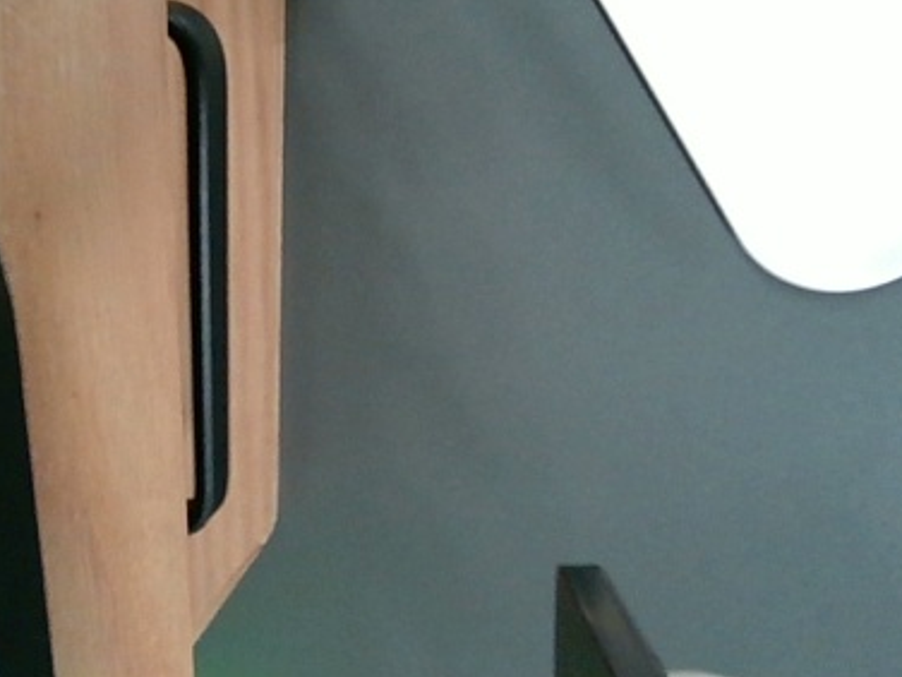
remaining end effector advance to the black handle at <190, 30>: 10 cm
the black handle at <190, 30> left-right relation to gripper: left
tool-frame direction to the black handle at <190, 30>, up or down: up
